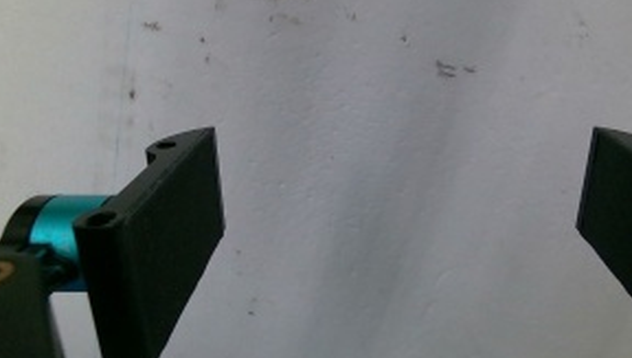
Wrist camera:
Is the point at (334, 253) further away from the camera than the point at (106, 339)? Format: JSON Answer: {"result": true}
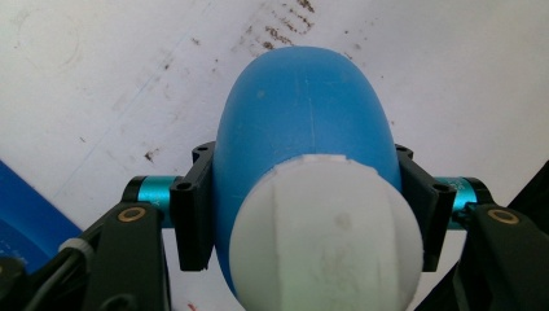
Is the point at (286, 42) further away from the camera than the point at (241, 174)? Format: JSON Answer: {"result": true}
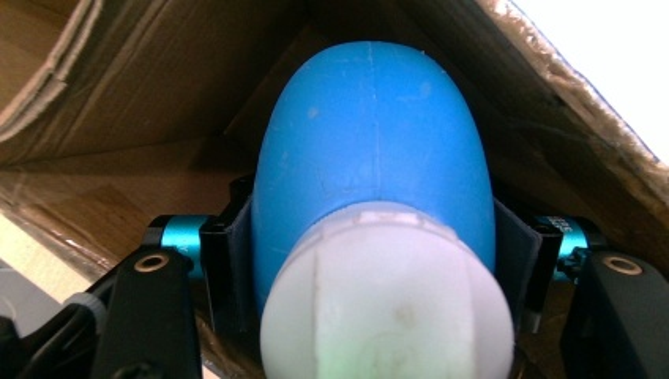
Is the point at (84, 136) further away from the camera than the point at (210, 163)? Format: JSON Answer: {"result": false}
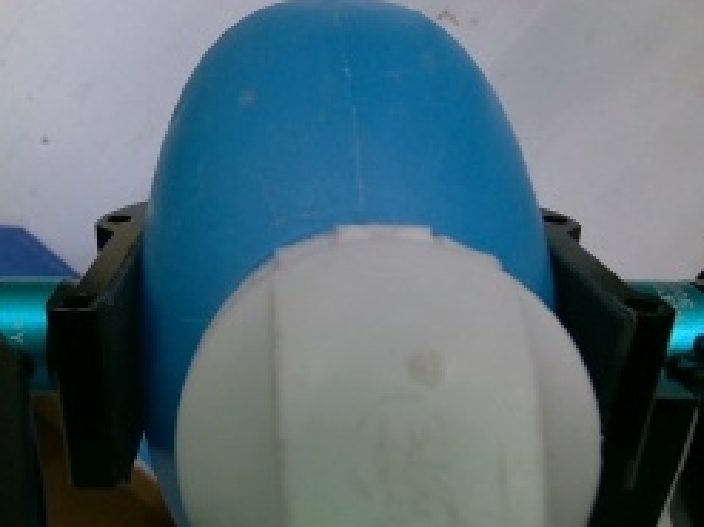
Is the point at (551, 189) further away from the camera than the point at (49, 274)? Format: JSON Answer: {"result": true}
